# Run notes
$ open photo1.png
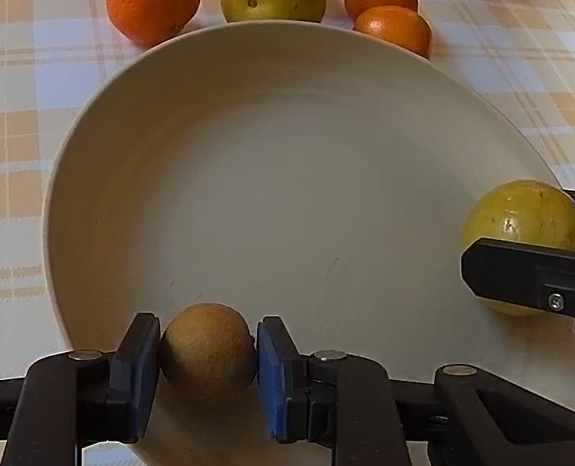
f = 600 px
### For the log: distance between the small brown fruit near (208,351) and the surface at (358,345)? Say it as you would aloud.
Seventy millimetres

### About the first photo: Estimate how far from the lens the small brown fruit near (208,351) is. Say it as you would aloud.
One hundred thirty-eight millimetres

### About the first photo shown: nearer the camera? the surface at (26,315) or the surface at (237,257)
The surface at (26,315)

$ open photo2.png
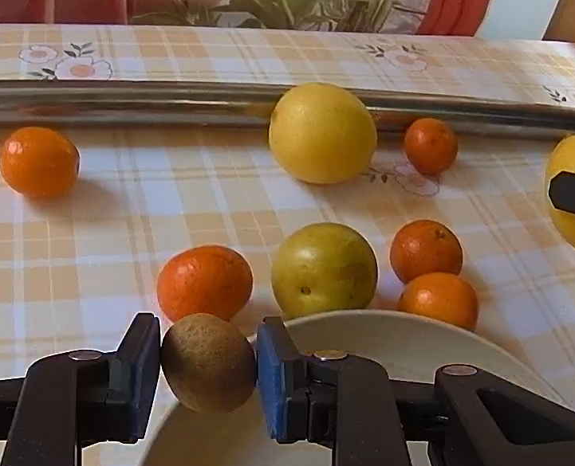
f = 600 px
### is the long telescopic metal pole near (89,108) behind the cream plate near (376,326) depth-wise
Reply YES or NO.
YES

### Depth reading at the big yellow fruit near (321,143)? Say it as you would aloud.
Three hundred ten millimetres

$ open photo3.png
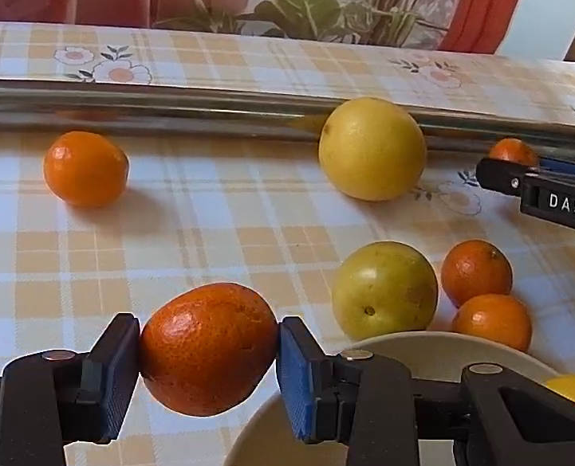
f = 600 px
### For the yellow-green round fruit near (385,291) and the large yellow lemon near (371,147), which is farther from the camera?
The large yellow lemon

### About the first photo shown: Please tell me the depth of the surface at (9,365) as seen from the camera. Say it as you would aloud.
One hundred sixty-one millimetres

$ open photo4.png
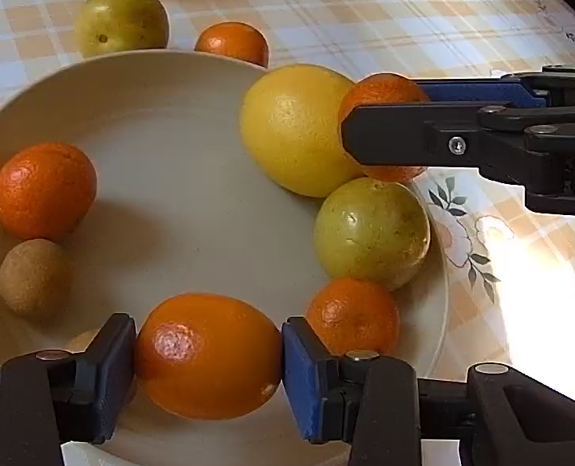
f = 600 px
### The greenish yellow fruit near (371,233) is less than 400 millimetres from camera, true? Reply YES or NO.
YES

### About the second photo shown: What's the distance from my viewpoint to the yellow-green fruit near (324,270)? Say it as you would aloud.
Two hundred forty-five millimetres

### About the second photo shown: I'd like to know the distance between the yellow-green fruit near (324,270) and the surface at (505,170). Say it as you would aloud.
Two hundred sixteen millimetres

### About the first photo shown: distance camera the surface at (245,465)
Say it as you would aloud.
One hundred forty-six millimetres

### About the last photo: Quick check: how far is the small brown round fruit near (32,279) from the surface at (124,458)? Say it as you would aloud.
Sixty-six millimetres

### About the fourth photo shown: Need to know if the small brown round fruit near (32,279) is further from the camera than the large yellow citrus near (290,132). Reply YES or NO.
NO

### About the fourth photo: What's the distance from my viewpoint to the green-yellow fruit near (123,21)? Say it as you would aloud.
Two hundred fifty-six millimetres

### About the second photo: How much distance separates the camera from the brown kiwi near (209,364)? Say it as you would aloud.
One hundred thirty-six millimetres

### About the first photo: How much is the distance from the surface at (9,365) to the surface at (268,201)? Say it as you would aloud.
One hundred four millimetres

